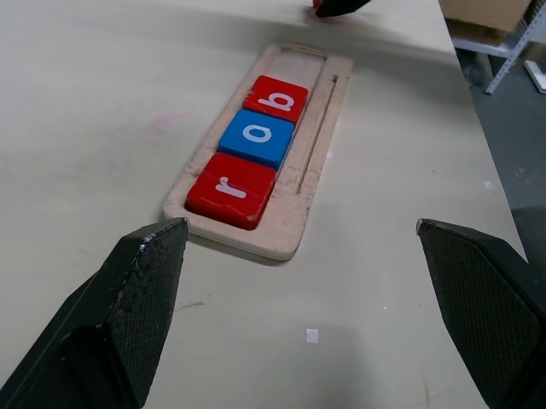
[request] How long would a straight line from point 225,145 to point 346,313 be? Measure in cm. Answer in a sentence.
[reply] The straight-line distance between point 225,145 and point 346,313 is 9.6 centimetres.
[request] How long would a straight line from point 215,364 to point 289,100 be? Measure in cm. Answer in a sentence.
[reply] The straight-line distance between point 215,364 and point 289,100 is 14.5 centimetres.
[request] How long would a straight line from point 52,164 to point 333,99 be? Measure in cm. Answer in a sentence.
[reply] The straight-line distance between point 52,164 and point 333,99 is 16.2 centimetres.
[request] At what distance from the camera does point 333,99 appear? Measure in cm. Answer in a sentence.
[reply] The z-distance from the camera to point 333,99 is 21.4 centimetres.
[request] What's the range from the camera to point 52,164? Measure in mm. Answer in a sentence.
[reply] From the viewpoint of this photo, point 52,164 is 163 millimetres away.
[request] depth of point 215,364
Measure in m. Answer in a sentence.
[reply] Point 215,364 has a depth from the camera of 0.116 metres.
